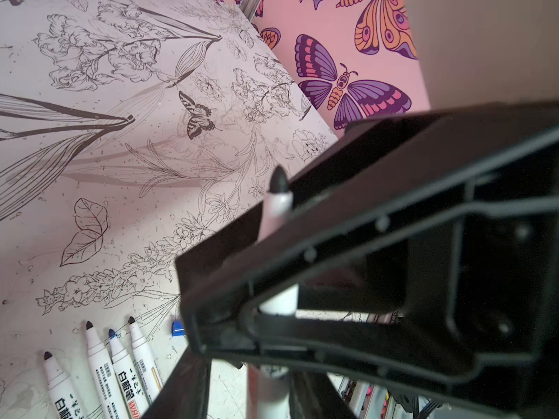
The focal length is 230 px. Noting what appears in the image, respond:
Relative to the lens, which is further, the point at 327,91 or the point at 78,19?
the point at 327,91

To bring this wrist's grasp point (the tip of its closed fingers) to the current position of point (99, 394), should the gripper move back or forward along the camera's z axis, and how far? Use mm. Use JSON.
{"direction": "forward", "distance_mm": 76}

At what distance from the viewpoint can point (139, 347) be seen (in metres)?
0.19

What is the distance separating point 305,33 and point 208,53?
29.7 cm

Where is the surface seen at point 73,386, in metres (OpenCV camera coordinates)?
(-0.161, 0.130, 0.167)

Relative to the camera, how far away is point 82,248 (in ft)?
0.66

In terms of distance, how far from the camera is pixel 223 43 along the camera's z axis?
1.648 ft

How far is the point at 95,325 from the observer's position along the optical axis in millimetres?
188

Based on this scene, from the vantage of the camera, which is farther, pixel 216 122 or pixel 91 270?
pixel 216 122

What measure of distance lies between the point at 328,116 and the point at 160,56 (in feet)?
1.46

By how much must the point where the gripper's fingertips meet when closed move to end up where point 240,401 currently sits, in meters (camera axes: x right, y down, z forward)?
(-0.027, 0.131, 0.144)

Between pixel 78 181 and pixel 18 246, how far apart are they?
0.07 meters

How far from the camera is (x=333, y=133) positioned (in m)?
0.62

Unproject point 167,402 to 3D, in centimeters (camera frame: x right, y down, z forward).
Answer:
(-3.1, 4.9, 6.2)

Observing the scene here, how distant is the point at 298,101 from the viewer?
1.930 feet

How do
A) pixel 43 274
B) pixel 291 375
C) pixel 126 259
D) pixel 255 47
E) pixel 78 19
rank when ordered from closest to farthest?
1. pixel 291 375
2. pixel 43 274
3. pixel 126 259
4. pixel 78 19
5. pixel 255 47

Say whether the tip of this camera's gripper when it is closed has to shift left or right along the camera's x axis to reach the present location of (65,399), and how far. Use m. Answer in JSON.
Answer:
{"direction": "left", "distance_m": 0.141}

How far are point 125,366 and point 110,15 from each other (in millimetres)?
465

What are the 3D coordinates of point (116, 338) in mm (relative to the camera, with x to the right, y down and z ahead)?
(-140, 104, 188)

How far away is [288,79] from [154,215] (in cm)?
50.0

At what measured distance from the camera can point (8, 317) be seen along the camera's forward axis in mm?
156

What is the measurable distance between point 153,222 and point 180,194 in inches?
2.00

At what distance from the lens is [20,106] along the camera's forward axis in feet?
0.70

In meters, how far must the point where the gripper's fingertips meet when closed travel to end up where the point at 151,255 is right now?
0.19

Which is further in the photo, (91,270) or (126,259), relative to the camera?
(126,259)

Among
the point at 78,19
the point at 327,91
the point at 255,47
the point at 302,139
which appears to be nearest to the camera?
the point at 78,19

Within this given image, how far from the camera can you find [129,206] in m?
0.24
